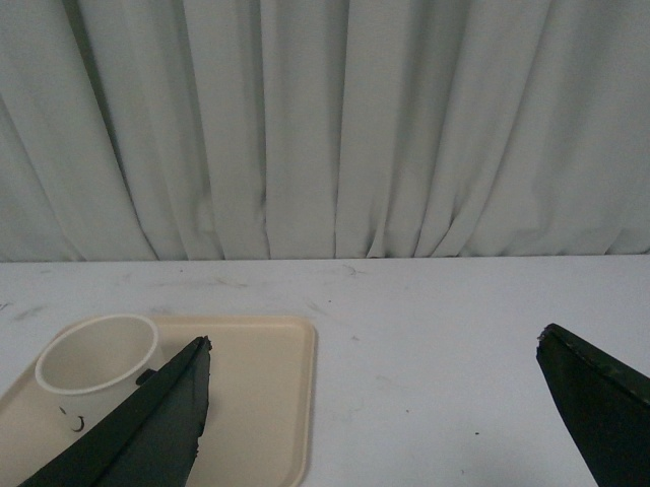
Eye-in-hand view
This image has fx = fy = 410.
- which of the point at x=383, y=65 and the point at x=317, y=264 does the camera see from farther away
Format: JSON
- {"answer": "point at x=317, y=264"}
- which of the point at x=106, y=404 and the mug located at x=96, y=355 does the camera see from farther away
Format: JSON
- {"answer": "mug located at x=96, y=355"}
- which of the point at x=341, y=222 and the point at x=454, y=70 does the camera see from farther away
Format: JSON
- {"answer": "point at x=341, y=222"}
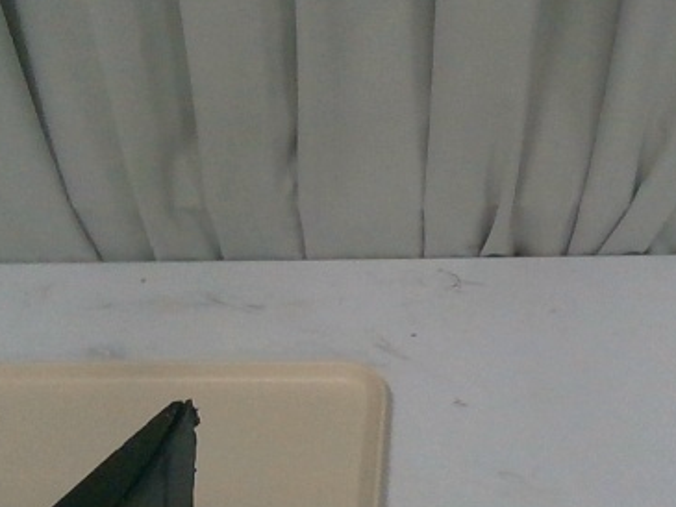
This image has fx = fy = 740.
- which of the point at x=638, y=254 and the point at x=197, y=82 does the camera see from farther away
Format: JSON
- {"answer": "point at x=638, y=254"}
